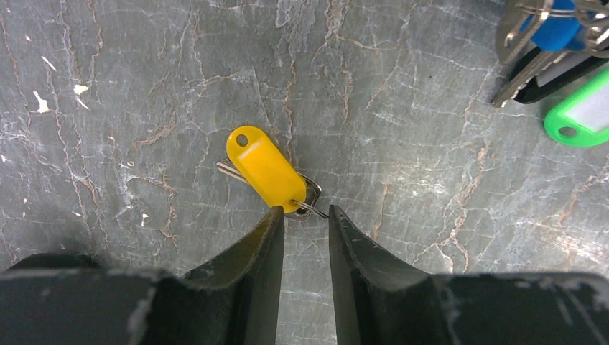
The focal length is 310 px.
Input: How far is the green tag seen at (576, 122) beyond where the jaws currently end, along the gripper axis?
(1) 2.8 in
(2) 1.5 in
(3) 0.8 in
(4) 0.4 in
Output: (4)
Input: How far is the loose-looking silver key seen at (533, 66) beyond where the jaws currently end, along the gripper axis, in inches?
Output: 1.0 in
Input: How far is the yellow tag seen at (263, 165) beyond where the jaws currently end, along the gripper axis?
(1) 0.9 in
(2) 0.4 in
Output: (2)
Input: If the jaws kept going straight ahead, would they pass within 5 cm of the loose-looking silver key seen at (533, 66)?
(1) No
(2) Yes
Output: (1)
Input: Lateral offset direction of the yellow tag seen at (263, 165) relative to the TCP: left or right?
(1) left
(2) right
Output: (1)
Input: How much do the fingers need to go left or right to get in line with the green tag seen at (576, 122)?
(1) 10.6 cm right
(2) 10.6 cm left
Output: (1)
